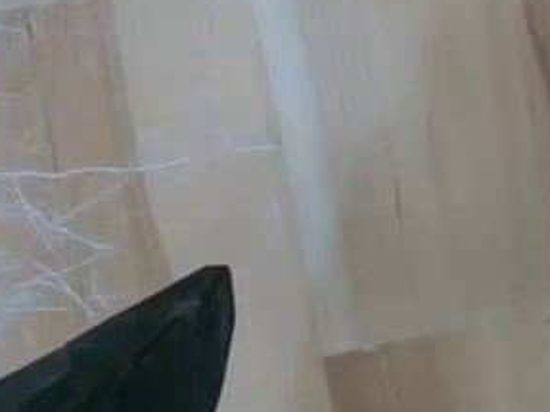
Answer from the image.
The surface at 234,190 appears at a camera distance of 18 centimetres.
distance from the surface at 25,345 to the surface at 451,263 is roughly 12 centimetres
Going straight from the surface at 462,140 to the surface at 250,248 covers 7 centimetres.
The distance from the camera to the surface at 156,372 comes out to 8 centimetres.
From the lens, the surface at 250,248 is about 18 centimetres away.
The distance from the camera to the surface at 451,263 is 18 centimetres.
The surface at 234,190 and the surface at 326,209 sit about 3 centimetres from each other.
